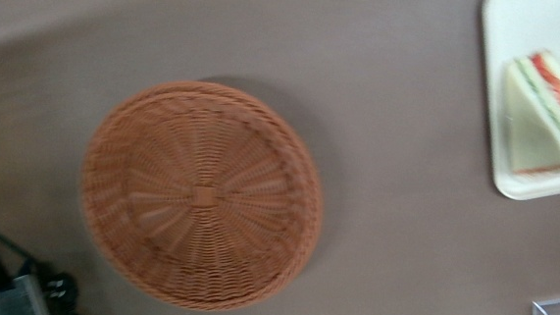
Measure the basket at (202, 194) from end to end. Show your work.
Real size ≈ 28.6 cm
Edge pixels: (82, 195), (321, 195)
Apparent size = 321 - 82 = 239 px
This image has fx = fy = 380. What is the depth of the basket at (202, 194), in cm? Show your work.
Depth = focal length · real size / apparent size = 380 · 28.6 / 239 = 45.5 cm
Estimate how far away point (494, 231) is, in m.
0.51
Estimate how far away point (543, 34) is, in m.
0.44
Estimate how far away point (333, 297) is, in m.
0.55
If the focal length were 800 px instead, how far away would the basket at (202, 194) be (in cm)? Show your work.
Depth = focal length · real size / apparent size = 800 · 28.6 / 239 = 95.7 cm
